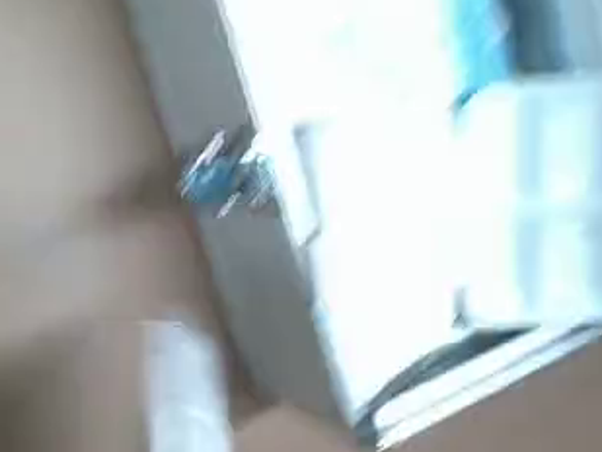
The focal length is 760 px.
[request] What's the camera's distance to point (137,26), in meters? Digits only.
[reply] 0.366
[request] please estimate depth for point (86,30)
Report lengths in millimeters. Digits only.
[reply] 354
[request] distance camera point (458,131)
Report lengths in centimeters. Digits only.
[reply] 34.0
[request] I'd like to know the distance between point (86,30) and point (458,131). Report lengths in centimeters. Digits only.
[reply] 17.5
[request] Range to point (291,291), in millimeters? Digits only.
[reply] 320
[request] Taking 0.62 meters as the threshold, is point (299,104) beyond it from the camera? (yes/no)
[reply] No
